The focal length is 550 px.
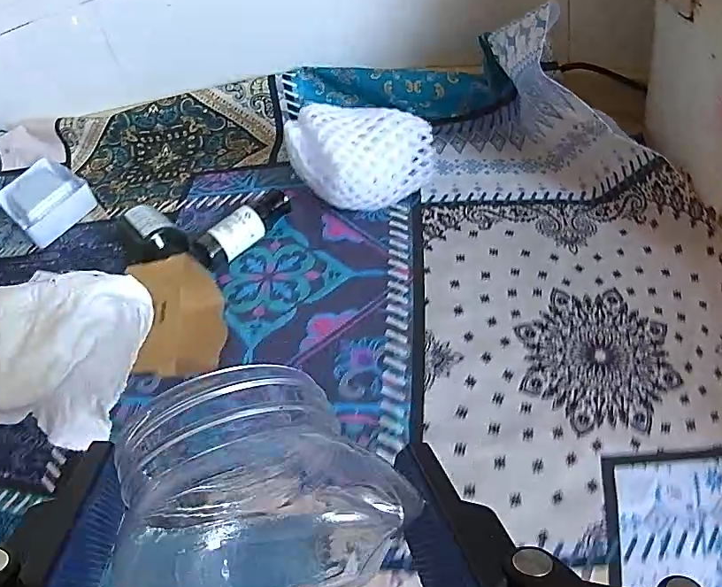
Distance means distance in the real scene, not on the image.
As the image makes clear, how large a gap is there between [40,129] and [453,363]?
0.45 m

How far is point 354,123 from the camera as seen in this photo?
347mm

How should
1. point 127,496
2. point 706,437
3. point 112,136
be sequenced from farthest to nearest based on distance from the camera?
point 112,136 > point 706,437 > point 127,496

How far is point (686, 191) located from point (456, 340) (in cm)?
17.7

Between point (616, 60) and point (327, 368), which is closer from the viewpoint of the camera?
point (327, 368)

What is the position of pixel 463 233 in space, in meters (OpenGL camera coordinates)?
(0.067, 0.039, -0.351)

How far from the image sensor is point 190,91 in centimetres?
45.9

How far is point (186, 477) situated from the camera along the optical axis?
0.09 meters

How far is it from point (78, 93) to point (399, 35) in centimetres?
31.0

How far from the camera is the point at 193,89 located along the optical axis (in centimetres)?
45.9

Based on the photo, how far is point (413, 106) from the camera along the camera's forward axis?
419mm

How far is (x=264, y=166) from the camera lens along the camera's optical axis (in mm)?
431

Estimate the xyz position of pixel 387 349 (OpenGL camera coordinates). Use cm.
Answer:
(1.5, -3.0, -29.8)

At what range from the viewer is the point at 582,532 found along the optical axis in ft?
0.71

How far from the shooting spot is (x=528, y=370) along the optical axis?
10.97 inches

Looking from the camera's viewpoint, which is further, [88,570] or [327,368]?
[327,368]

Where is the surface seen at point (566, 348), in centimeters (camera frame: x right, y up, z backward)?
(11.4, -2.8, -28.4)

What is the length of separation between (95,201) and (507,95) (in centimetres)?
35.2

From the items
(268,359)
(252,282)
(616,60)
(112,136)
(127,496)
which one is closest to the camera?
(127,496)

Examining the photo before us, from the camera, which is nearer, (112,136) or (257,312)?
(257,312)

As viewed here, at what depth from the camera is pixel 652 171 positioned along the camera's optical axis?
306 mm

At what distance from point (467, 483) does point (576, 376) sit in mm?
84

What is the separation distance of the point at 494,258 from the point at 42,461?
0.30m
